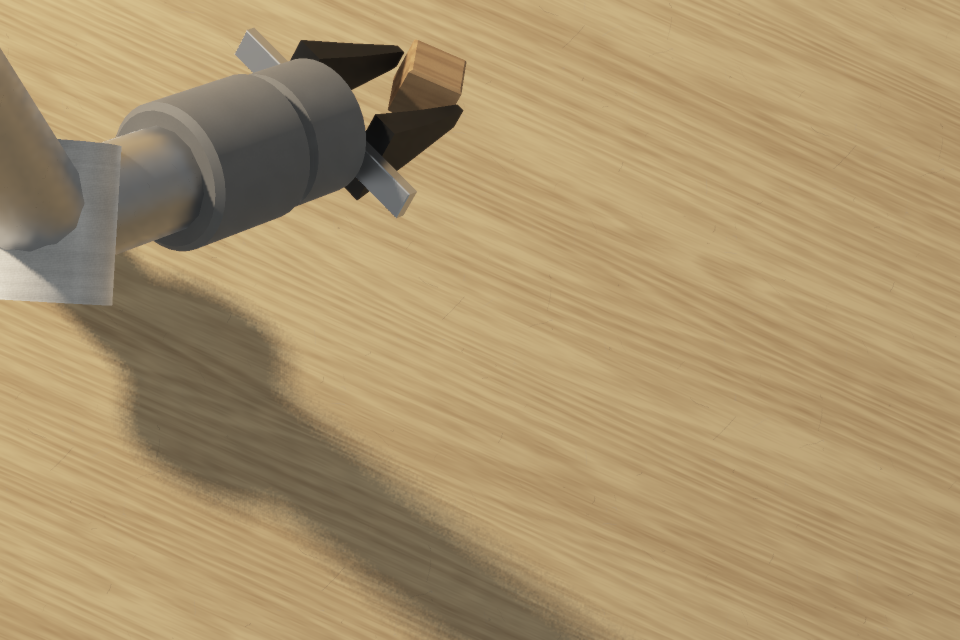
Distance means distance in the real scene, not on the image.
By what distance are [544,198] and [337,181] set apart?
0.41 metres

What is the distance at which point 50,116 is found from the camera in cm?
175.4

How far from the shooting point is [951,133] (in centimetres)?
175.4

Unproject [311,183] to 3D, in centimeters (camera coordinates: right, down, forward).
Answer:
(-7.2, -5.8, 133.8)

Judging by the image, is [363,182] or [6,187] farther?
[363,182]

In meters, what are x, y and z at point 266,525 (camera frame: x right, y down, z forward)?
(-0.120, 0.115, 1.754)

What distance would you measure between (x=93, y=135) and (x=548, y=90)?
0.842 ft

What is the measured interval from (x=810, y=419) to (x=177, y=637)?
376 mm

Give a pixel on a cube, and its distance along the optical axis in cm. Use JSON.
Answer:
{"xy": [426, 79], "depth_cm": 141.4}

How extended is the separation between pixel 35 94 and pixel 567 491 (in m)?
0.37

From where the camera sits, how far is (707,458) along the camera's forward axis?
69.07 inches

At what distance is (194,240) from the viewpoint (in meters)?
1.30

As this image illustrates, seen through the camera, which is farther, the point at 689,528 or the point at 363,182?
the point at 689,528

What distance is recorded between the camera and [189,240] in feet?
4.28

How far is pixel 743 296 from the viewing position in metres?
1.75

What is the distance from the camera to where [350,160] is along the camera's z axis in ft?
4.43

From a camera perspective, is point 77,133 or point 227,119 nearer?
point 227,119

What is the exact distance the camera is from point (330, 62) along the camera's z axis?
4.542 ft
